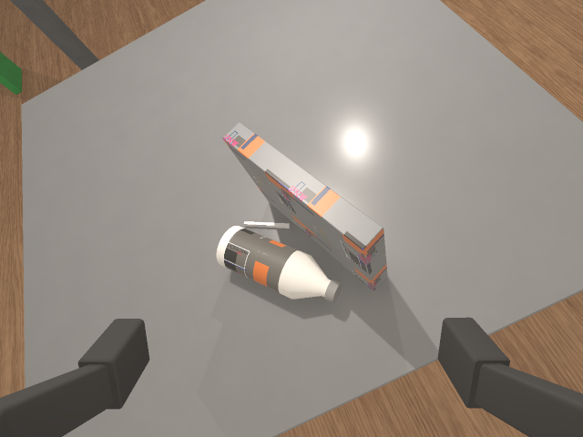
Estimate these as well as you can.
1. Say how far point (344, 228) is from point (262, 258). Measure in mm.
181
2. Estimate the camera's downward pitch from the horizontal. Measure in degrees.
61
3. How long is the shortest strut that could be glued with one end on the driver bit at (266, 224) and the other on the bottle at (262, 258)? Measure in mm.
23
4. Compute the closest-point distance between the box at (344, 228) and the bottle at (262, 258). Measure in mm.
25
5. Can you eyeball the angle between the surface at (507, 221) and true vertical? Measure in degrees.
90
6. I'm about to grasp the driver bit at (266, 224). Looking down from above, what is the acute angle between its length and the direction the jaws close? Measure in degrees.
9
